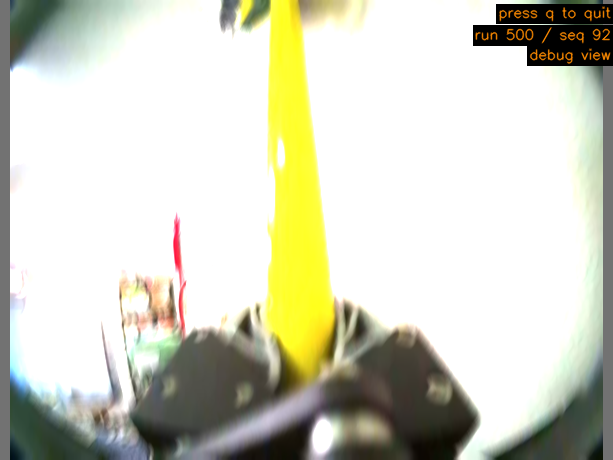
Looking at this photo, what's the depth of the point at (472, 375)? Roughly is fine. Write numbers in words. Thirteen centimetres
